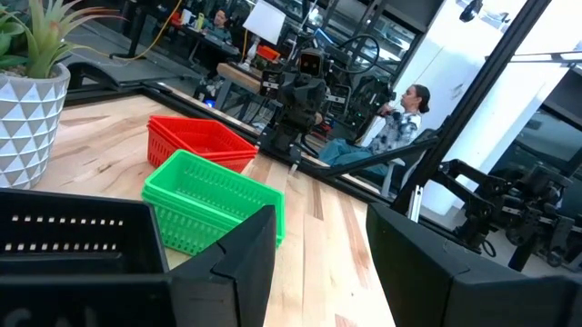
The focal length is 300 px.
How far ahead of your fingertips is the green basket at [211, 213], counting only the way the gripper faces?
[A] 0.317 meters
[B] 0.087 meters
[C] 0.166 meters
C
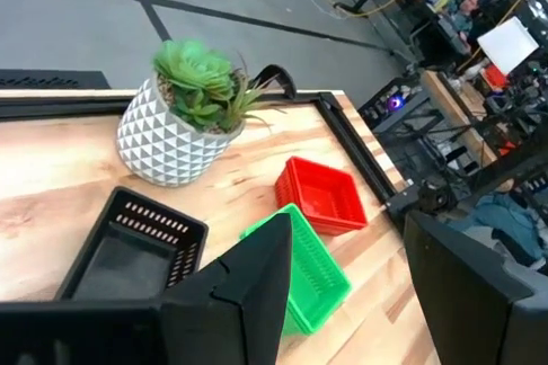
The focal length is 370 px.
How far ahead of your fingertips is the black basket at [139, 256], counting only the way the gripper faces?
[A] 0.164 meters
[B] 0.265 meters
B
